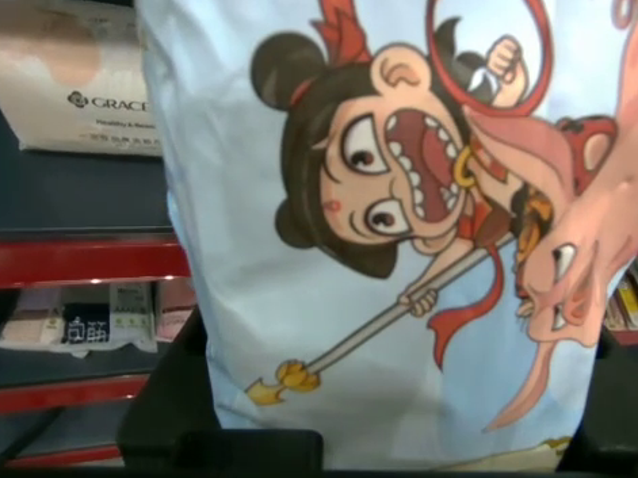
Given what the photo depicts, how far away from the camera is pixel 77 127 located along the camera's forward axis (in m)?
0.34

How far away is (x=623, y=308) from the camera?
0.87m

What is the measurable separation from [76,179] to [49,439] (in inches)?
33.41

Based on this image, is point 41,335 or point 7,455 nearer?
point 41,335

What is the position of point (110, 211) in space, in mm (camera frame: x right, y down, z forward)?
(-163, -21, 358)

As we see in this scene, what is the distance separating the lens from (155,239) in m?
0.35

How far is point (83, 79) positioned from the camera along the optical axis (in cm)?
31.2

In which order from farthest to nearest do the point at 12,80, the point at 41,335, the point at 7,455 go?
1. the point at 7,455
2. the point at 41,335
3. the point at 12,80

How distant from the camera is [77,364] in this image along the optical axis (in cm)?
68.2

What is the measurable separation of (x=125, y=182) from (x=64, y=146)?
0.05m

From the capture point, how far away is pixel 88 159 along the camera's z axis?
1.251 ft

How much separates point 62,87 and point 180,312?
0.45 meters

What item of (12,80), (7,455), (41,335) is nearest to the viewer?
(12,80)

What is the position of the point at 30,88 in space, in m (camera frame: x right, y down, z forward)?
(-0.197, -0.103, 0.314)

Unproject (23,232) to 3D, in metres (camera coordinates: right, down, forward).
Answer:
(-0.218, -0.005, 0.341)

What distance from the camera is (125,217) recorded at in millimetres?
357

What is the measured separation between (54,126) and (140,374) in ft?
1.51

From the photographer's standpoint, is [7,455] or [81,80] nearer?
[81,80]

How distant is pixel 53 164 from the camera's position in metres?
0.37

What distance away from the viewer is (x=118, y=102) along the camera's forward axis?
1.065ft

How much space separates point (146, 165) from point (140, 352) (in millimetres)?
419

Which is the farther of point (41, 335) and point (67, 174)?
point (41, 335)

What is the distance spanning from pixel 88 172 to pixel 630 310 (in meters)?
0.99
